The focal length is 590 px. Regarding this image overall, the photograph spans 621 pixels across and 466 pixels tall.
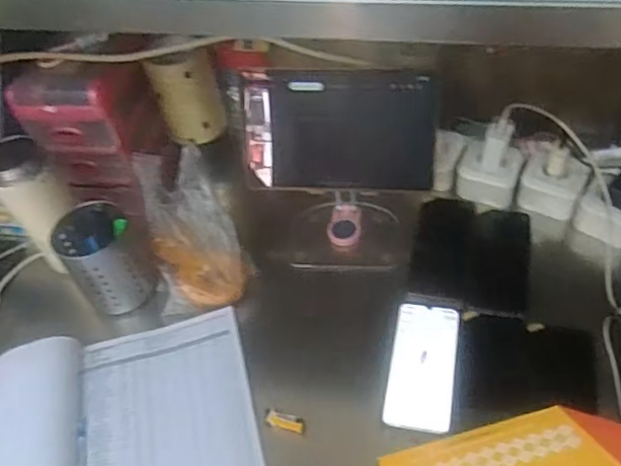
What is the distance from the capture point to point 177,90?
0.860 metres

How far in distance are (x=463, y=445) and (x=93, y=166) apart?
2.387ft

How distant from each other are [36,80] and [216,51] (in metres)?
0.245

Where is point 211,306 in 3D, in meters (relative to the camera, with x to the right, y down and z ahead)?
(-0.127, 0.094, 0.775)

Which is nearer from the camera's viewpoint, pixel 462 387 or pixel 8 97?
pixel 462 387

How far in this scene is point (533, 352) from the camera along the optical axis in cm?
69.1

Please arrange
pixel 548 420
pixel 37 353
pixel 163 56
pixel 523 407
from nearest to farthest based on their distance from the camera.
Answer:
pixel 548 420 → pixel 523 407 → pixel 37 353 → pixel 163 56

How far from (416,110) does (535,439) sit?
0.527 metres

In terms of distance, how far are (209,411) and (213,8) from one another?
570 millimetres

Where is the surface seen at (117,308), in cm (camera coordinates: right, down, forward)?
(-25.3, 9.9, 79.9)

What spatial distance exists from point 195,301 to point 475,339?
1.173 ft

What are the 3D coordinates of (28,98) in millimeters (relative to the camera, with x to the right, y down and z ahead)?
(-371, -178, 803)

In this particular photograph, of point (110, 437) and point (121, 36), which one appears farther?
point (121, 36)

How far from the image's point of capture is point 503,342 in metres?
0.706

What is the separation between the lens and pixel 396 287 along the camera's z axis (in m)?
0.772

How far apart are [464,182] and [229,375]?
41.5cm

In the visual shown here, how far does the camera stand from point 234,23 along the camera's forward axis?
91.3cm

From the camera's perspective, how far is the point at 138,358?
75.3cm

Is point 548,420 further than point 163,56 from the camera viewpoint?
No

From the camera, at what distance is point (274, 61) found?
2.950 ft

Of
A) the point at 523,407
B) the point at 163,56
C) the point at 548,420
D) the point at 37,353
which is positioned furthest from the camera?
the point at 163,56

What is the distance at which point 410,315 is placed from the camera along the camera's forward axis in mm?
733

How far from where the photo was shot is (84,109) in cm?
80.9
